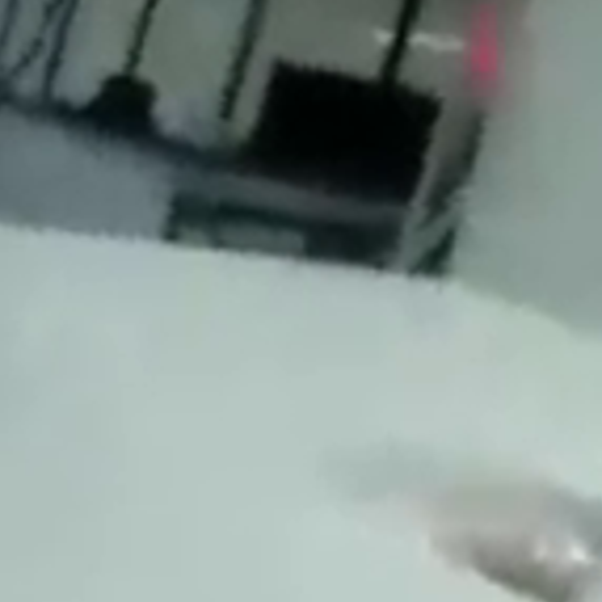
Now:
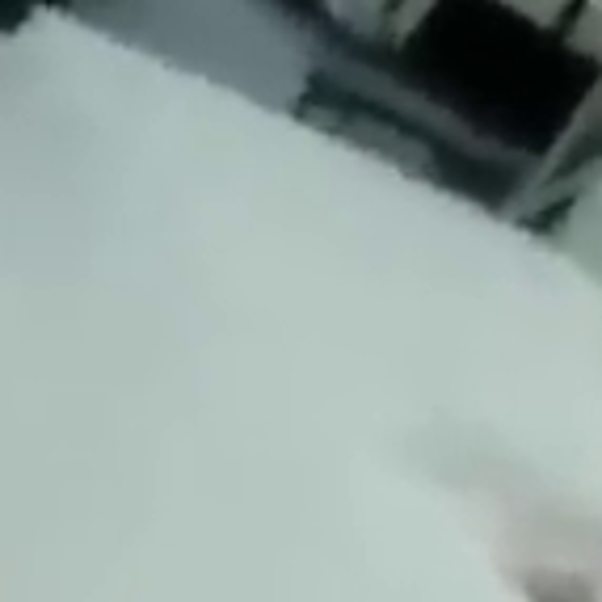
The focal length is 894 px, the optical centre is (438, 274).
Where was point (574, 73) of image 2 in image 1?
[414, 114]
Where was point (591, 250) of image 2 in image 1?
[479, 273]
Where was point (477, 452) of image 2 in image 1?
[394, 473]
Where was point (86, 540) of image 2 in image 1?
out of view
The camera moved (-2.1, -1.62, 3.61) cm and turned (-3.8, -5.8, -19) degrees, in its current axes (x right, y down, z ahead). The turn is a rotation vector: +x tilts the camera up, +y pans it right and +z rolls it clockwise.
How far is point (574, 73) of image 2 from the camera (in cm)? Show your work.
In image 1: (414, 114)
Lens distortion: small
Corrected for the turn = (414, 114) rotated by (3.8, 5.8, 19) degrees = (568, 68)
Parallax in x = 568 − 574 = -6 px, too small to triangulate
Estimated depth ≈ 307.2 cm
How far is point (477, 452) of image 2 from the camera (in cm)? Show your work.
In image 1: (394, 473)
Lens distortion: small
Corrected for the turn = (394, 473) rotated by (3.8, 5.8, 19) degrees = (431, 402)
Parallax in y = 402 − 452 = -50 px
Pixels from centre = 402 − 274 = 128 px
Depth = (focal length × move down − pixels from centre × move ahead) / parallax = (894 × (-1.62) − 128 × 3.61) / (-50) = (-1448.28 − 462.08) / (-50) = -1910.36 / (-50) = 38.2 cm
